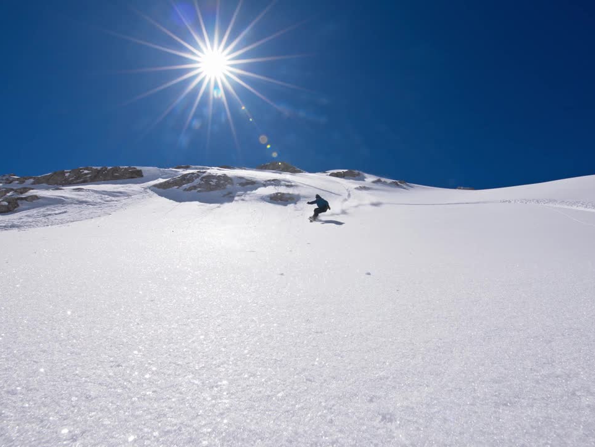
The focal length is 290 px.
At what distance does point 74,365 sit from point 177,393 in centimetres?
75

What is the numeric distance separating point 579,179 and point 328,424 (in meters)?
27.8

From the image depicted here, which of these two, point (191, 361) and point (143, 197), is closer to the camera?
point (191, 361)

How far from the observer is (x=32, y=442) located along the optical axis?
4.35ft

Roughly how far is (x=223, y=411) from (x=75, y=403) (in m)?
0.72

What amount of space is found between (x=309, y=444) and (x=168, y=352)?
3.77ft

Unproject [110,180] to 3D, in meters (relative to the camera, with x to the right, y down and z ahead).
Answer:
(-14.65, -3.40, 24.39)

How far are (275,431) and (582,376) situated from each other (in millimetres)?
1811

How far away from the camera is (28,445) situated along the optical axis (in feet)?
4.31

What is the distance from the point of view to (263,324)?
2.37 m

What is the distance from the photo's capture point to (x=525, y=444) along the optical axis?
3.89 feet

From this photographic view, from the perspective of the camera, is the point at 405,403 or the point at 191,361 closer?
the point at 405,403

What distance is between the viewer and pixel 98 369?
1.79 meters

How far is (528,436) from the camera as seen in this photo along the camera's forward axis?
121cm

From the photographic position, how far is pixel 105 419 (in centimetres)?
141

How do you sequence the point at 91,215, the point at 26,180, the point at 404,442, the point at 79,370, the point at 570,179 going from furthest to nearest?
the point at 26,180 → the point at 570,179 → the point at 91,215 → the point at 79,370 → the point at 404,442

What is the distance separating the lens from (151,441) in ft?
4.32

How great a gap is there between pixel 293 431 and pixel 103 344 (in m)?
1.50

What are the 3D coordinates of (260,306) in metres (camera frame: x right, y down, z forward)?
(-0.33, 0.78, 2.75)

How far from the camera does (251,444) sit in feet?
4.24

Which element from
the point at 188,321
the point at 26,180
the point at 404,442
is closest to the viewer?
the point at 404,442

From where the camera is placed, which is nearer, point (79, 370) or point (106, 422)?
point (106, 422)

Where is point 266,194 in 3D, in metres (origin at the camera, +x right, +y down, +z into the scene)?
(-1.69, -1.72, 17.21)
